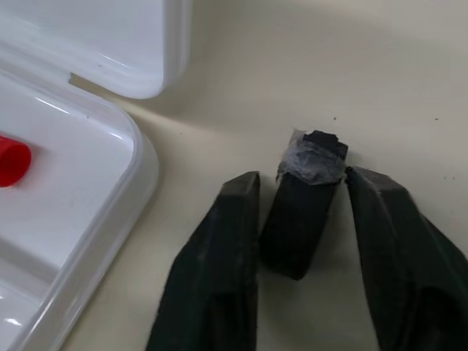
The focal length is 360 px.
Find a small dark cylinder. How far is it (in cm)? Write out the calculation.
Position in the image: (303, 201)
Edges: (273, 271), (325, 133)
Apparent size = sqrt((325 - 273)^2 + (271 - 133)^2) = 147 px
True size ≈ 4.1 cm
Depth = focal length * true size / apparent size = 360 * 4.1 / 147 = 10.0 cm
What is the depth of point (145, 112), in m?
0.118
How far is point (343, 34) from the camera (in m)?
0.139
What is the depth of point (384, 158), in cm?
11.6
